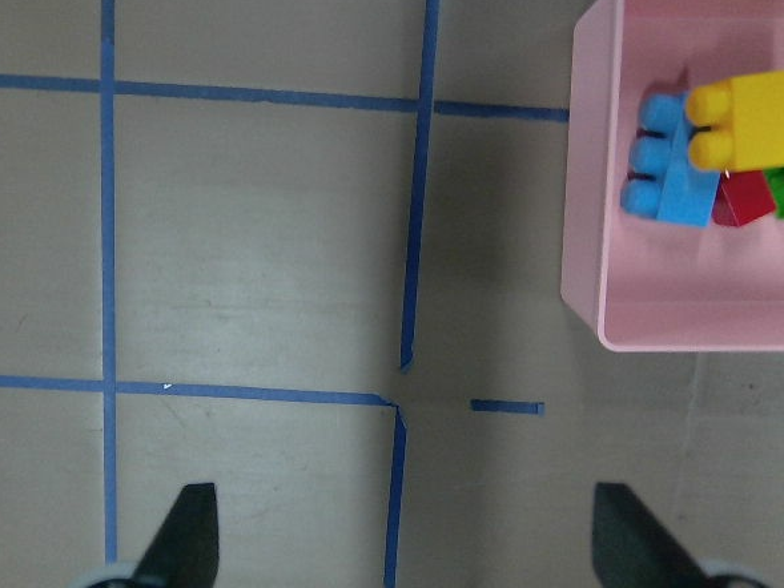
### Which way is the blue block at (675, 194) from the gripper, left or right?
Right.

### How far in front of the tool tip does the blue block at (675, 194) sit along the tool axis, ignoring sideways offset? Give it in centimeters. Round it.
Around 30 centimeters.

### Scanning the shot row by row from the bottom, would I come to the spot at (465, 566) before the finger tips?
Yes.

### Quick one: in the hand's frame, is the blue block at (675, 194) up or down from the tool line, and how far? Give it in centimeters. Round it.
Up by 8 centimeters.

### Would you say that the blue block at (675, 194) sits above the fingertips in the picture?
Yes.

